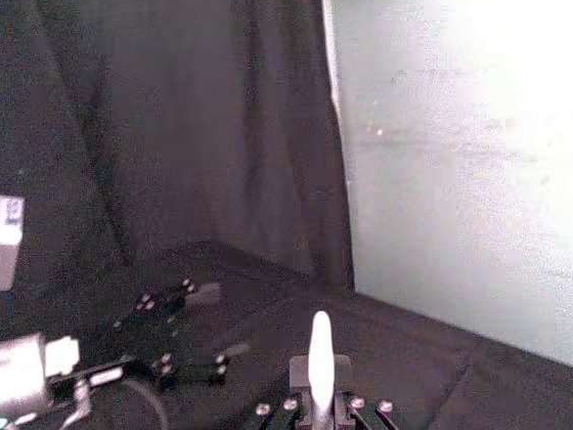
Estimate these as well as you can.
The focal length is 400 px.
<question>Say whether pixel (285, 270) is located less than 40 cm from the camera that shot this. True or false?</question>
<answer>false</answer>
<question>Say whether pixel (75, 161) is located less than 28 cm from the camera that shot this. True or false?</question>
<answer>false</answer>
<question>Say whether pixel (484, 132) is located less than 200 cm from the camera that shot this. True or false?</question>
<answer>true</answer>
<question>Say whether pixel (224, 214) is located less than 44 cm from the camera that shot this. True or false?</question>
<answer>false</answer>
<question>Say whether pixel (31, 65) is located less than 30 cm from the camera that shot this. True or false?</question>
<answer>false</answer>
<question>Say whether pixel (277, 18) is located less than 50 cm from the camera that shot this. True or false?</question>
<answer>false</answer>
